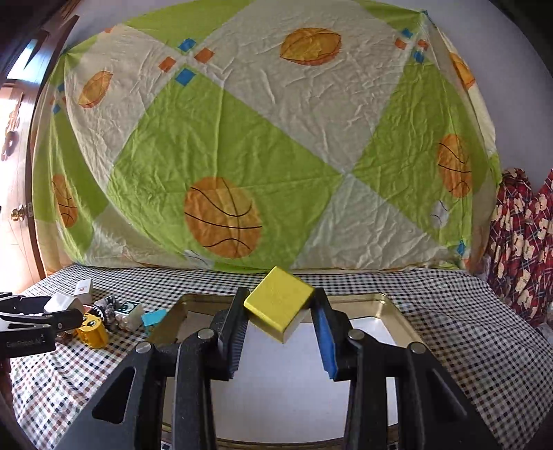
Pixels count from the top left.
Q: As seen in the photo, which lies farther from the camera: the yellow block at pixel (279, 302) or the point at (107, 202)?
a: the point at (107, 202)
b: the yellow block at pixel (279, 302)
A: a
Q: As seen in the photo, which lies farther from the camera: the tin at pixel (377, 307) or the point at (289, 318)?
a: the tin at pixel (377, 307)
b: the point at (289, 318)
A: a
Q: How far does the camera sit from the point at (451, 274)?
a: 72.3 centimeters
b: 37.0 centimeters
A: b
Q: what is distance of the point at (269, 207) to the camera
a: 24.8 centimeters
b: 62.2 centimeters
c: 98.4 centimeters
d: 39.3 centimeters
A: d
Q: How much distance separates the camera from the point at (207, 196)?
a: 38.6 centimeters
b: 22.0 centimeters
A: a
